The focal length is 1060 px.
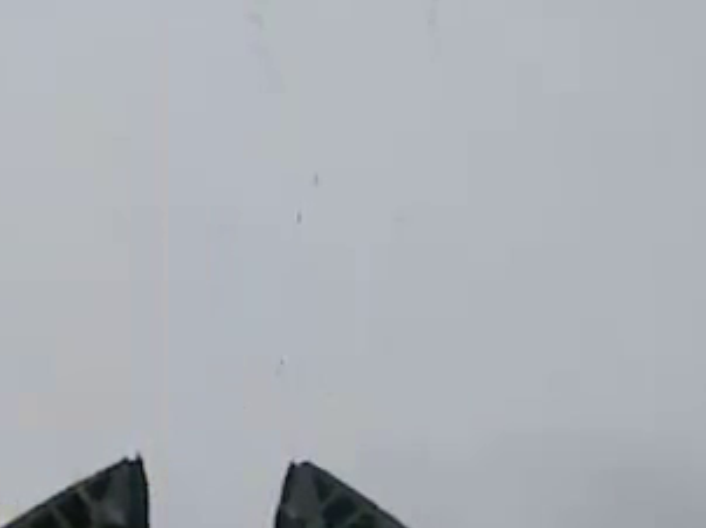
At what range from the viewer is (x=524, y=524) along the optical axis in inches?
13.40

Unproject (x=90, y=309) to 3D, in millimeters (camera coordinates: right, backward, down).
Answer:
(-87, -344, 15)

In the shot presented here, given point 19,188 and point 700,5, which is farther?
point 19,188

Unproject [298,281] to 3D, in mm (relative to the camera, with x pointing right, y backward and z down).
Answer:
(-16, -317, 5)

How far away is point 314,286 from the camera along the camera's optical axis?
1.037 feet

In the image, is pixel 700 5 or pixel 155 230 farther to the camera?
pixel 155 230

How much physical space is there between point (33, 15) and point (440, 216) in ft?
0.416

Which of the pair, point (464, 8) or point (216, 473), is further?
point (216, 473)

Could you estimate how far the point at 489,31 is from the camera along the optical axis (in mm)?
261

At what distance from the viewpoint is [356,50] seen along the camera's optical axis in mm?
273

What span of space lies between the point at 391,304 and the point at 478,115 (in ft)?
0.215

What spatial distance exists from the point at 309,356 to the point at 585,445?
8.3cm

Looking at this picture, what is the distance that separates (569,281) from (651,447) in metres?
0.057

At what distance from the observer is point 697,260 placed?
281 mm

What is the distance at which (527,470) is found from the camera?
330mm

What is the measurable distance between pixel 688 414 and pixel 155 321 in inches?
6.23

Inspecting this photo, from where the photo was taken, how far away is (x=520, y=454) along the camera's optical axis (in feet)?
1.075

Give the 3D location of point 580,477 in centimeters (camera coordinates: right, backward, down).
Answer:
(6.6, -32.6, 6.3)

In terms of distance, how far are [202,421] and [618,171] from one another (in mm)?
159

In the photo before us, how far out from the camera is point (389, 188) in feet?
0.961

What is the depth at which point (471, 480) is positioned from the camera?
0.338m
